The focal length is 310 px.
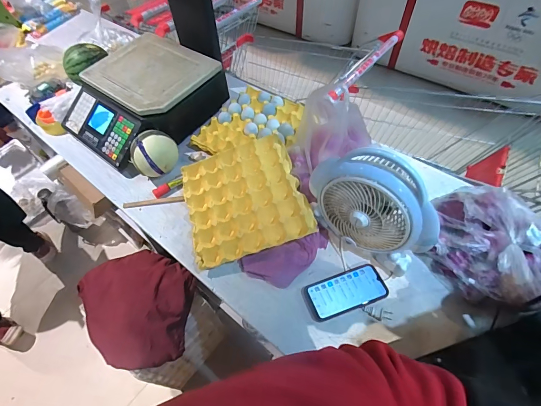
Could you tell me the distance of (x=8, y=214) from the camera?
121.7cm

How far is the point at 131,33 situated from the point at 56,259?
1216 millimetres

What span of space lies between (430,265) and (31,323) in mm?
1692

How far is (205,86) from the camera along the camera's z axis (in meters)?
0.865

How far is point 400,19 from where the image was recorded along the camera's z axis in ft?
6.573

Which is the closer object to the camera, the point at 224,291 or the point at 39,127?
the point at 224,291

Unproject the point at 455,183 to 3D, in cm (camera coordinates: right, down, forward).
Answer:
(45.2, -4.7, 80.4)

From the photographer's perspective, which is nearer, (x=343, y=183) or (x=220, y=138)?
(x=343, y=183)

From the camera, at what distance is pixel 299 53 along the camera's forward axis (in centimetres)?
233.7

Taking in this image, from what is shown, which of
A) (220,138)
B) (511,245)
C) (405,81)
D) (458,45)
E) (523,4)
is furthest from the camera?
(405,81)

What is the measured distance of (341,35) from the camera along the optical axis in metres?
2.206

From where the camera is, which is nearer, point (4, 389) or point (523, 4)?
point (4, 389)

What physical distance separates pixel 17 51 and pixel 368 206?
1.195 meters

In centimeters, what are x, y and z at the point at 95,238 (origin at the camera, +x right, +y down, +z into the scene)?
(-95.7, 19.6, 161.4)

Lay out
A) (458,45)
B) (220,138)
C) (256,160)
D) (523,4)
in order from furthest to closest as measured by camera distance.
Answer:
1. (458,45)
2. (523,4)
3. (220,138)
4. (256,160)

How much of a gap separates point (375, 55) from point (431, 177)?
0.445 meters

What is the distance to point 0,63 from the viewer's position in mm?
941

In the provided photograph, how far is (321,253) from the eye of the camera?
2.403ft

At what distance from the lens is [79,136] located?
34.90 inches

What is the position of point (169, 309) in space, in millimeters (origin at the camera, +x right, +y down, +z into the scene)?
(-297, 311, 884)

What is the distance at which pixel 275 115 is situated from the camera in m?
0.929

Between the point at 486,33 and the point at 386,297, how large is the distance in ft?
6.079

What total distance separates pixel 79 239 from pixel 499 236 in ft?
5.834
